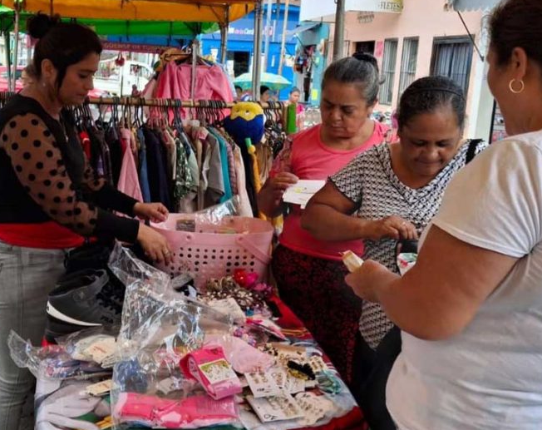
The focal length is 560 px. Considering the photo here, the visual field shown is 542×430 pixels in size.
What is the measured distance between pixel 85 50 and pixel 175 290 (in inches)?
32.6

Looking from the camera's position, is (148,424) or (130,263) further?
(130,263)

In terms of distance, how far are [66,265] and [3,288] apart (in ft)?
0.82

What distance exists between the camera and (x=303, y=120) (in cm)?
374

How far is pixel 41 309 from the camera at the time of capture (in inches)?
72.0

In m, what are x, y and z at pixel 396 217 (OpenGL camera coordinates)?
(0.34, -0.01, -1.52)

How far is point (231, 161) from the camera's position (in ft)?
9.44

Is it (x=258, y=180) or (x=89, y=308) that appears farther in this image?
(x=258, y=180)

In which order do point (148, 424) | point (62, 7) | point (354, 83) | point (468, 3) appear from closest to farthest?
point (148, 424), point (354, 83), point (468, 3), point (62, 7)

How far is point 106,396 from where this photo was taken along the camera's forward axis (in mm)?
1219

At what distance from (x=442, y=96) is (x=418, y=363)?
80cm

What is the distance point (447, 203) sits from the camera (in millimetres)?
846

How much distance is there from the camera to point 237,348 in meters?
1.38

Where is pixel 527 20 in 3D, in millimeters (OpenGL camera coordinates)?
(383, 291, -833)

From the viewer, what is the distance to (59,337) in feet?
4.73

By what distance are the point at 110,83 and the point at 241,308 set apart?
10116 mm

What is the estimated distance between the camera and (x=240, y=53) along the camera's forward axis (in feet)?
54.8

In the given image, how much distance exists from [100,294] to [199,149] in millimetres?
1467

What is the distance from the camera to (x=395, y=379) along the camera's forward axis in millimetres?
1058

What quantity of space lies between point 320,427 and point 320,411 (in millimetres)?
40

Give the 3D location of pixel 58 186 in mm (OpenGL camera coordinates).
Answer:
(-612, 82, -1624)

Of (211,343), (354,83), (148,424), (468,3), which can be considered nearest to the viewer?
(148,424)

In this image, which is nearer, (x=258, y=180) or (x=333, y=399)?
(x=333, y=399)
